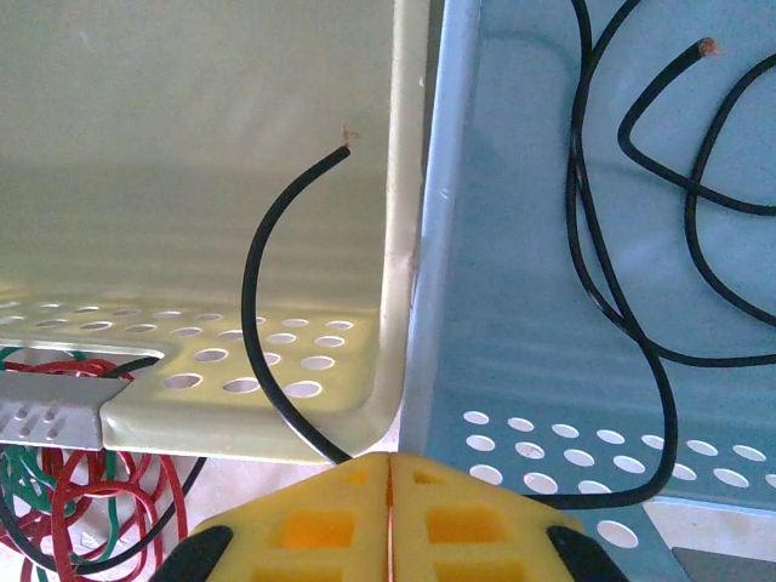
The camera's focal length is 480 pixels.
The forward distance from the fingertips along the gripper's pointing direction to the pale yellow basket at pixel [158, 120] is one hundred eight millimetres.
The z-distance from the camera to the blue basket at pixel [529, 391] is one hundred seventy-six millimetres.
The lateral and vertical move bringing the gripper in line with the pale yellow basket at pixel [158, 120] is eighty-one millimetres to the left and fifty-six millimetres up.
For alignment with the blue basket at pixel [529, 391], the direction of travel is right.
